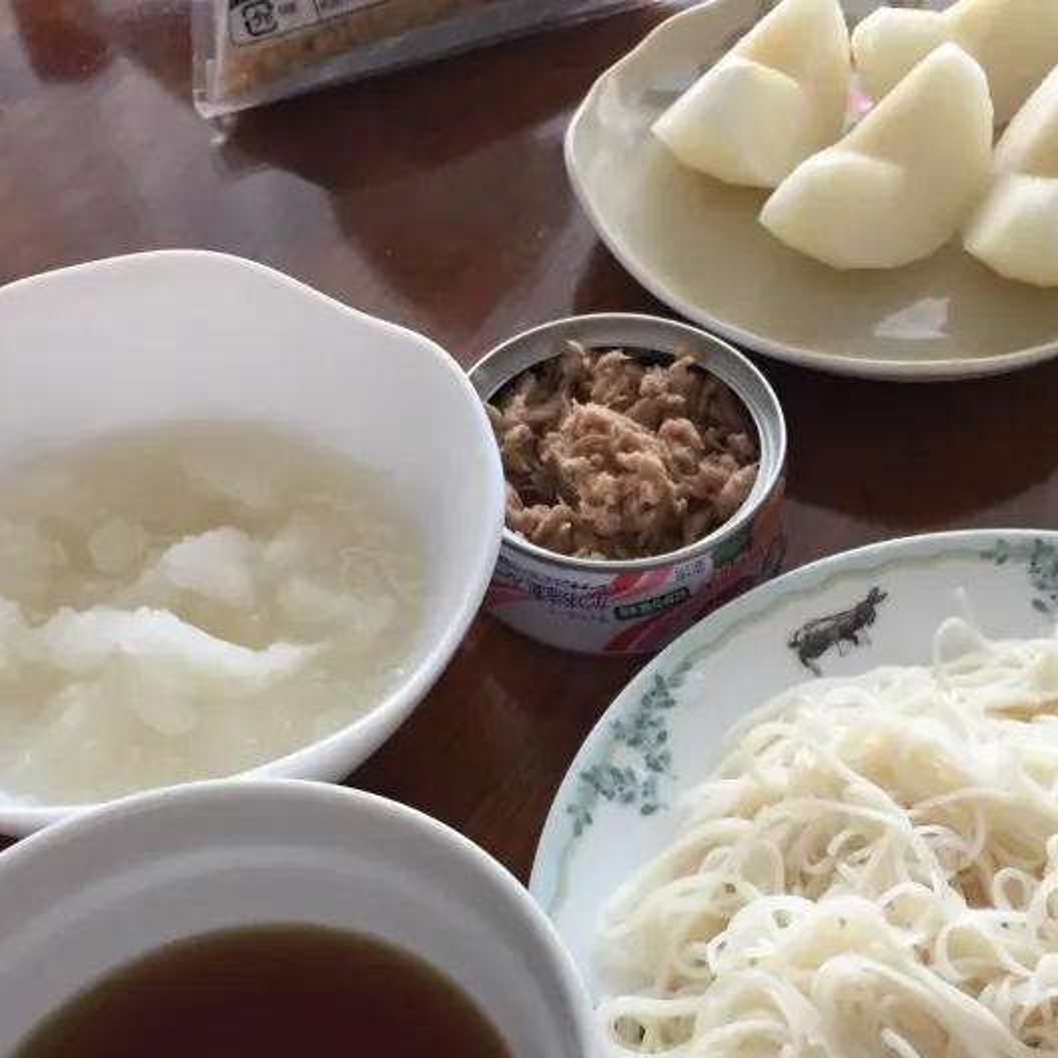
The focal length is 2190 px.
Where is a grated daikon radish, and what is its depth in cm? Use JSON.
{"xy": [163, 612], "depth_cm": 42.5}
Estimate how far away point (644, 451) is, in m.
0.459
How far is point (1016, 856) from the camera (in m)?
0.424
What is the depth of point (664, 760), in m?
0.436
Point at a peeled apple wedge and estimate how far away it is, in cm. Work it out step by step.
Position in the image: (894, 173)
Edge pixels: (804, 253), (988, 87)
Size in pixels = √((988 − 804)² + (253 − 87)²) = 248 px
Physical size ≈ 5.9 cm
Depth = focal length × physical size / size in pixels = 2190 × 5.9 / 248 = 52.1 cm
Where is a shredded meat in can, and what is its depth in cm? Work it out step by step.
Position in the image: (622, 453)
Edge pixels: (497, 445), (756, 459)
Size in pixels = √((756 − 497)² + (459 − 445)²) = 259 px
Physical size ≈ 5.5 cm
Depth = focal length × physical size / size in pixels = 2190 × 5.5 / 259 = 46.5 cm
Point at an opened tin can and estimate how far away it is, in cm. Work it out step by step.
Position in the image: (646, 580)
Edge pixels: (614, 652), (674, 323)
Size in pixels = √((674 − 614)² + (652 − 323)²) = 334 px
Physical size ≈ 6.9 cm
Depth = focal length × physical size / size in pixels = 2190 × 6.9 / 334 = 45.2 cm
